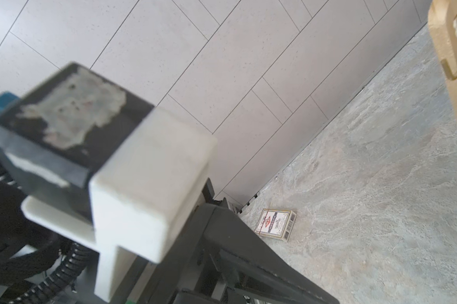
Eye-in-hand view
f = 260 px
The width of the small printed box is 58 mm.
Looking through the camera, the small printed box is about 571 mm away.
